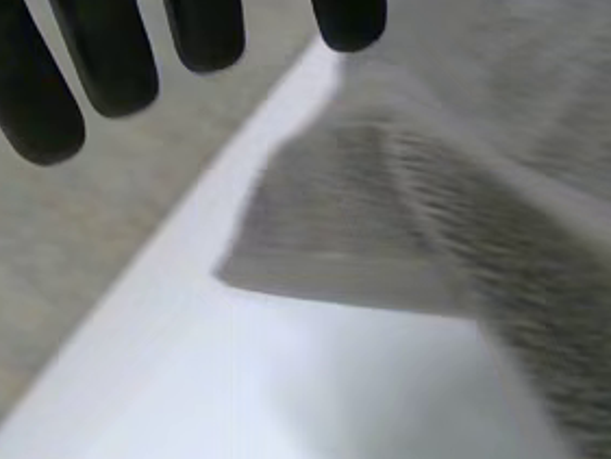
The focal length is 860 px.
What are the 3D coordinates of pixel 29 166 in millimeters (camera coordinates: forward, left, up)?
(558, 177, 40)

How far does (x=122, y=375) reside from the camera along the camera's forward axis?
0.459 meters

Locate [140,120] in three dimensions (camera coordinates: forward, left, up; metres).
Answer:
(0.573, 0.108, 0.071)

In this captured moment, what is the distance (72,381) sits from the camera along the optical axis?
20.61 inches

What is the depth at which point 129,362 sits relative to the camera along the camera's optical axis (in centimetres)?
46.3

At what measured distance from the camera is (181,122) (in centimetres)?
58.1

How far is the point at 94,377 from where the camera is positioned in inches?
19.46

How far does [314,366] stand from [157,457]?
9.7 centimetres

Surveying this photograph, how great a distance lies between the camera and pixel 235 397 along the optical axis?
335 mm

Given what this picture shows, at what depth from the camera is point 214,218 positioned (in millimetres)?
506

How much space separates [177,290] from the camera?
0.477m

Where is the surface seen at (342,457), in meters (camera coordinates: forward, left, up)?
(0.253, -0.011, -0.069)

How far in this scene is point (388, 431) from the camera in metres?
0.245
